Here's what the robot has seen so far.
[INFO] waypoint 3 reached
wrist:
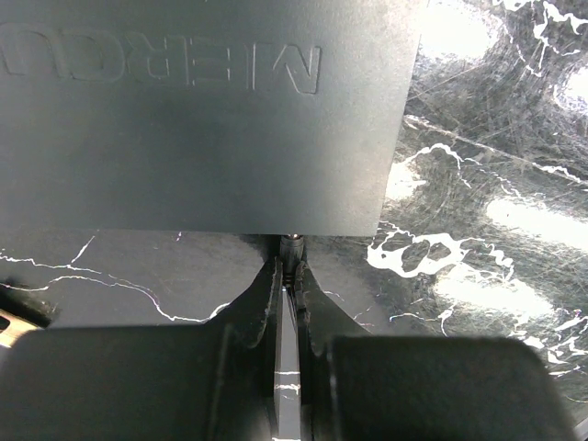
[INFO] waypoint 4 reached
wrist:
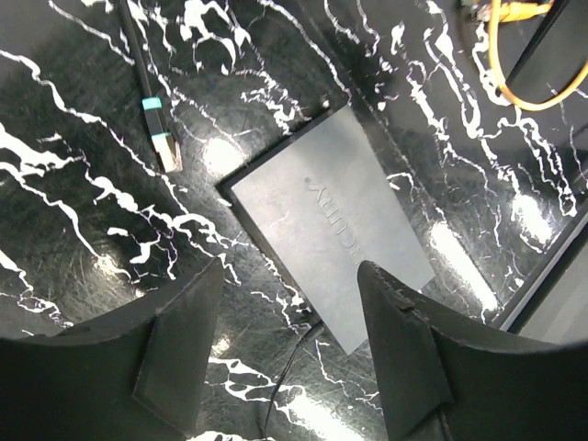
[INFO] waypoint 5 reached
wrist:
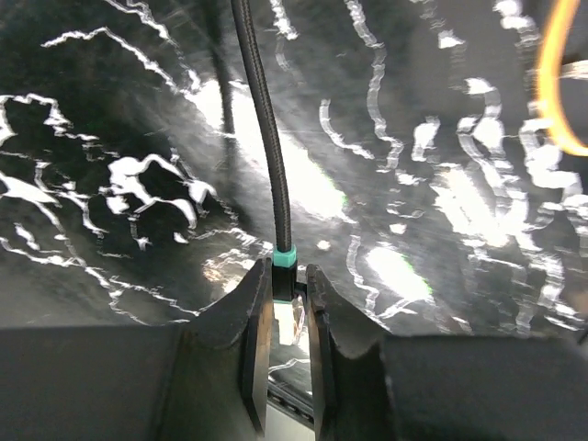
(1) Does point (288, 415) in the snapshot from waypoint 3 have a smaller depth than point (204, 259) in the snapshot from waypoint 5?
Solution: no
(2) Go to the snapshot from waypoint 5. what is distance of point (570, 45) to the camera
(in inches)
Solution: 9
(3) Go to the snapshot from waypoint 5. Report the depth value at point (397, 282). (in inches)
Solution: 9
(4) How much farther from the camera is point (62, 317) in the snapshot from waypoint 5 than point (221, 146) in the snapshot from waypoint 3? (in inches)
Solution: 2
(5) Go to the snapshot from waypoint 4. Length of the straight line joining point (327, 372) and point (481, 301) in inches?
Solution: 7
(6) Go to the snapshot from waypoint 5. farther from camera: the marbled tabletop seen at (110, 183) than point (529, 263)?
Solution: no
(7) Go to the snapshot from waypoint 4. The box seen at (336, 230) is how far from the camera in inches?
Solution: 10
